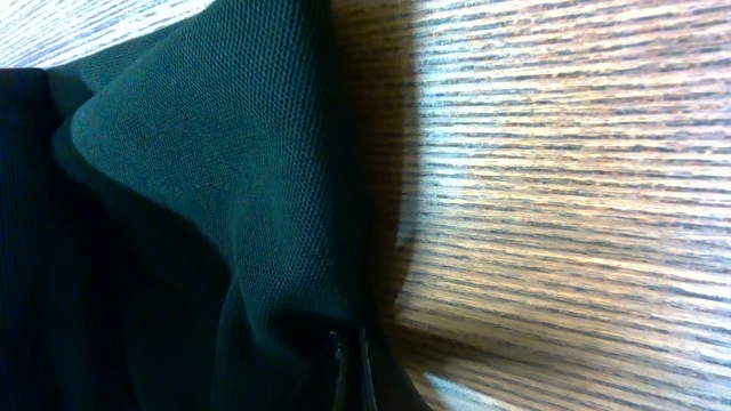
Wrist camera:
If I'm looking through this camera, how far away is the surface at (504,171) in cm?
approx. 6.9 centimeters

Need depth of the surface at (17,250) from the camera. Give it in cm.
approx. 12.5 centimeters

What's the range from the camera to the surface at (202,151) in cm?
approx. 9.2 centimeters

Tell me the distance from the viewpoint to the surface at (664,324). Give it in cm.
approx. 6.2 centimeters

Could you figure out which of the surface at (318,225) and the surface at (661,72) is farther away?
the surface at (318,225)

